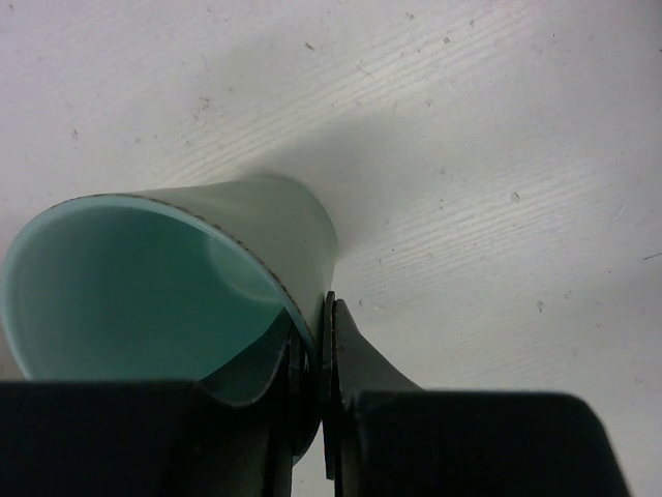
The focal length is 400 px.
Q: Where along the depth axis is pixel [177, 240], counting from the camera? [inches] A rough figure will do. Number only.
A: 7
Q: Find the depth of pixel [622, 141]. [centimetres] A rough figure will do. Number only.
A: 20
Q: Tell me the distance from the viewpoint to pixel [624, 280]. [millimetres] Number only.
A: 218
